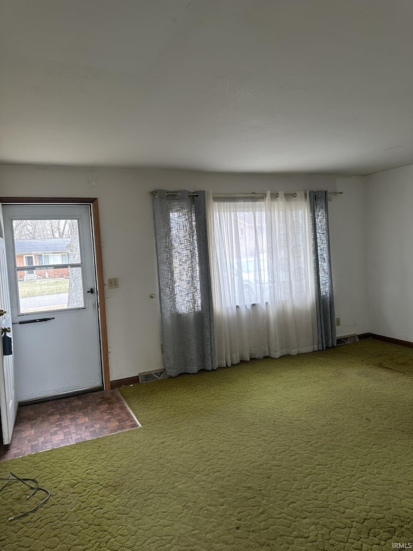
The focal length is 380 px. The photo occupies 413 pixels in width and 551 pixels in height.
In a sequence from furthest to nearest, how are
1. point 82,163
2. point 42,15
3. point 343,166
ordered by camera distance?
point 343,166 → point 82,163 → point 42,15

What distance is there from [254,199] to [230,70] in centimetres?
295

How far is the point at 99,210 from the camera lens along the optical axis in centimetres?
412

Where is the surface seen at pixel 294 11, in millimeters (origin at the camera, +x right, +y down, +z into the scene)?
(349, -1046, 1497)

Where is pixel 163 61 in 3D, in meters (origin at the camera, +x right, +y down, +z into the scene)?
(-0.21, -1.03, 1.82)

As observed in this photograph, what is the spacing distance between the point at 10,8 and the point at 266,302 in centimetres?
407

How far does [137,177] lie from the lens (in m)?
4.29

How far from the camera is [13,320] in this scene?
3.82m

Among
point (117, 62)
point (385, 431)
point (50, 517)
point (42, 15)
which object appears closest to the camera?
point (42, 15)

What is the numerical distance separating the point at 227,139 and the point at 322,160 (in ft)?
5.24

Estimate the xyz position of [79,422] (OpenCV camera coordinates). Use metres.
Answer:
(-1.15, 1.33, 3.42)

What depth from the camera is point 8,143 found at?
2.99 metres

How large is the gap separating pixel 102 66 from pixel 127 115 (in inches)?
26.8

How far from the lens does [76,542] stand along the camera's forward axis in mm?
1965

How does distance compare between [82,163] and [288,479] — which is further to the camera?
[82,163]

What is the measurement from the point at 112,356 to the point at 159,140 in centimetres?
236

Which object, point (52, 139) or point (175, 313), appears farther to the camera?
point (175, 313)

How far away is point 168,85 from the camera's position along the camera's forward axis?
2.08 metres

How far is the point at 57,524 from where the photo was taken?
83.1 inches

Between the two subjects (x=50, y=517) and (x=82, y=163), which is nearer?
(x=50, y=517)

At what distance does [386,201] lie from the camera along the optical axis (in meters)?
5.27

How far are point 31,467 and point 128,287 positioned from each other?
2036mm

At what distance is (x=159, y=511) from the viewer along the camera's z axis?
2164mm
